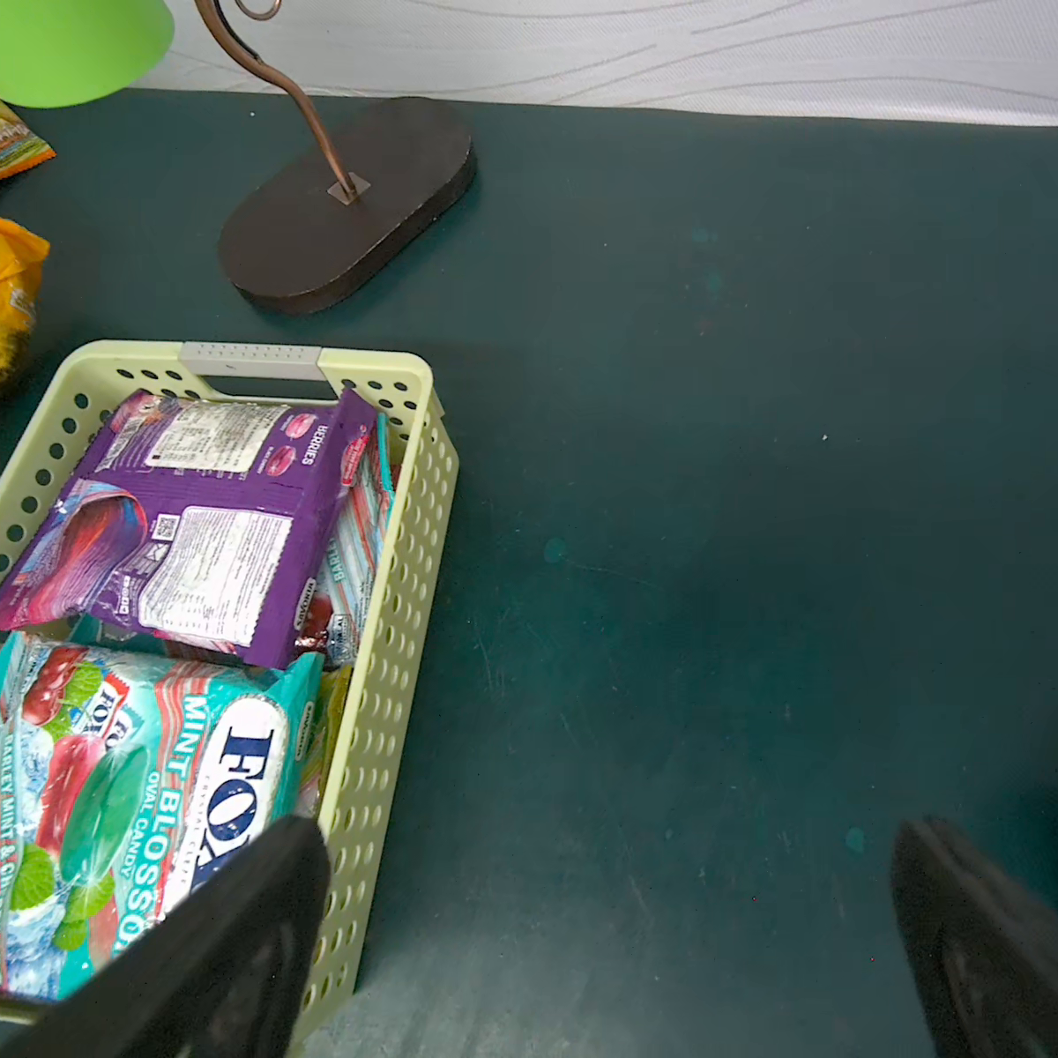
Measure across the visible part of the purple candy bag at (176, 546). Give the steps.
Physical span ≈ 12.7 cm
Opposite edges: (163, 637), (197, 401)
Span in pixels = √((197 − 163)² + (637 − 401)²) = 238 px
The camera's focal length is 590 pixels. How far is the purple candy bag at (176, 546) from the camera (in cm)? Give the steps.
Depth = focal length × physical span ÷ span in pixels = 590 × 12.7 ÷ 238 = 31.5 cm
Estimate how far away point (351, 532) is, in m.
0.319
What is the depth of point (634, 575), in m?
0.352
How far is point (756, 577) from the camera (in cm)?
34.8
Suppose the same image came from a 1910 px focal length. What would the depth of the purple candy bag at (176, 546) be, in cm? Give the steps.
Depth = focal length × physical span ÷ span in pixels = 1910 × 12.7 ÷ 238 = 101.9 cm
